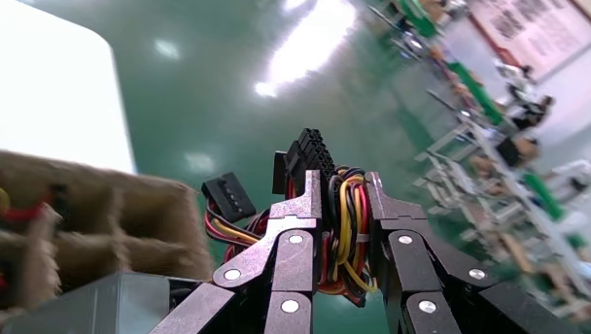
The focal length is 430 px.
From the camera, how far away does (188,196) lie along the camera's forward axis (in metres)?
0.58

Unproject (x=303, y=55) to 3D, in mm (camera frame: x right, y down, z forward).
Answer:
(76, -980, 3787)

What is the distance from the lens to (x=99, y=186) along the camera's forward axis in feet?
1.69

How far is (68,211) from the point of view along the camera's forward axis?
505 millimetres

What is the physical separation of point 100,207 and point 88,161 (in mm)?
345

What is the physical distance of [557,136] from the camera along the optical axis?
4132mm

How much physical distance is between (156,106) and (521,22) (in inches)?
165.32

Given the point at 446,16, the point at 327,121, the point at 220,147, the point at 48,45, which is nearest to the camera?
the point at 48,45

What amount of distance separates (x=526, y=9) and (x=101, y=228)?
5.24 metres

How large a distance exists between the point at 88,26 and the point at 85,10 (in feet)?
0.43

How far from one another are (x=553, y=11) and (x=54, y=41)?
16.162 feet

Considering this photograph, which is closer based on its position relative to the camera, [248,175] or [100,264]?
[100,264]

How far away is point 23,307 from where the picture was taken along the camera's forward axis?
388mm

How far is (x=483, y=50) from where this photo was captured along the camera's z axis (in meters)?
4.83

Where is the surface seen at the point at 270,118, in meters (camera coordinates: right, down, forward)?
(-0.161, -0.315, 2.828)

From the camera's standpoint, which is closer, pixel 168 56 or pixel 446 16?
pixel 168 56

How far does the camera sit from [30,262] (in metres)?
0.41

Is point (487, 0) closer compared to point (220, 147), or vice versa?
point (220, 147)

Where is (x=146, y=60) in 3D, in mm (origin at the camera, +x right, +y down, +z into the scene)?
(-801, -570, 2333)

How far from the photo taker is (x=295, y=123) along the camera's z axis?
9.876 feet

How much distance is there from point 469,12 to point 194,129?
13.625ft

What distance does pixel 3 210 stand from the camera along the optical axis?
441mm

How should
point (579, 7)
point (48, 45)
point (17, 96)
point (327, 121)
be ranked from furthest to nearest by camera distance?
point (579, 7) → point (327, 121) → point (48, 45) → point (17, 96)
